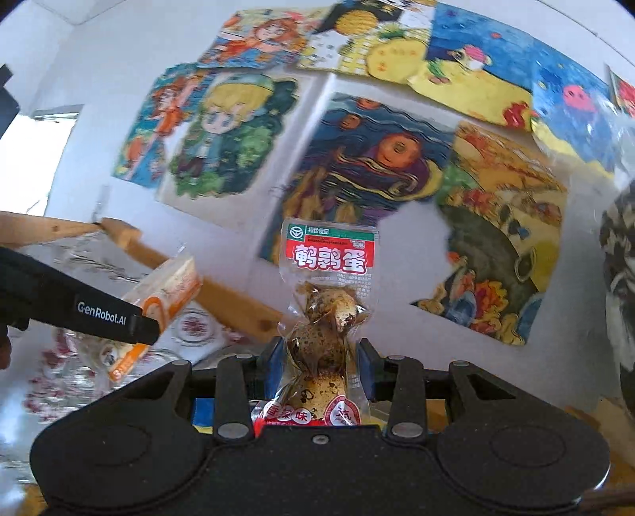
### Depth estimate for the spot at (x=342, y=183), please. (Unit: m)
roughly 0.523 meters

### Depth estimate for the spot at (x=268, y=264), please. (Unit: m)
roughly 0.550 meters

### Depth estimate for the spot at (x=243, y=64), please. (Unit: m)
roughly 0.571 meters

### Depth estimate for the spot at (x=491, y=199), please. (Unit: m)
roughly 0.460 meters

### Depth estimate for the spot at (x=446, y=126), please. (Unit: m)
roughly 0.480 meters

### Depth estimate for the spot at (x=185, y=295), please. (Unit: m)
roughly 0.231 meters

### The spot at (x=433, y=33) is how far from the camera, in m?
roughly 0.471 meters

